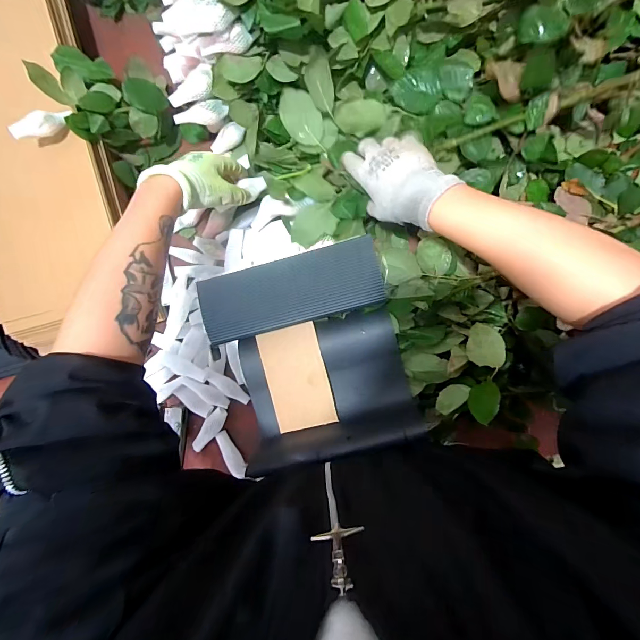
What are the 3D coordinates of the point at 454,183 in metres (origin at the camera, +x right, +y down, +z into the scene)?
(0.138, -0.141, 0.359)

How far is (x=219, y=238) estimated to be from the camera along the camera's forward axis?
22.56 inches

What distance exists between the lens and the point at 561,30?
1.329ft

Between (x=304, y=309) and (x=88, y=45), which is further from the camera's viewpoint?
(x=88, y=45)

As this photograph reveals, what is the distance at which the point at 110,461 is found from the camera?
0.808 feet

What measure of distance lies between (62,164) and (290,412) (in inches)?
23.03

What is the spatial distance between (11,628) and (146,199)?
34.4 centimetres

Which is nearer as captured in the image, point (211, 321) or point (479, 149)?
point (211, 321)

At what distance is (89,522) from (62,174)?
24.77 inches

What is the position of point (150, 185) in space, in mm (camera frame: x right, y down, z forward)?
(-182, -145, 373)

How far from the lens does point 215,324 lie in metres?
0.408

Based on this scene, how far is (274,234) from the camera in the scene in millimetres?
557

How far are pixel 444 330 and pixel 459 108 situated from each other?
0.962 ft

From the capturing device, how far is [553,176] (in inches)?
19.85

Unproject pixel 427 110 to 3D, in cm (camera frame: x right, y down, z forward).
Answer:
(14.3, -27.9, 46.4)

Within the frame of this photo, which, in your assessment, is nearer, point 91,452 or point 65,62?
point 91,452

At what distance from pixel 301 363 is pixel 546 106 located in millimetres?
439

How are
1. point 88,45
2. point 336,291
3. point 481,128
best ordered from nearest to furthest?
point 336,291 → point 481,128 → point 88,45

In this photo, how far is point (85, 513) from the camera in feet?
0.713

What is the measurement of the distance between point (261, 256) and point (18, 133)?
37.6cm

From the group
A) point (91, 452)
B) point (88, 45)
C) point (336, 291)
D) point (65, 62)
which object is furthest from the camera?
point (88, 45)

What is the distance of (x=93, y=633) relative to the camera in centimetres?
16.9

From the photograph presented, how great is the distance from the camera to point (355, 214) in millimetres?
491
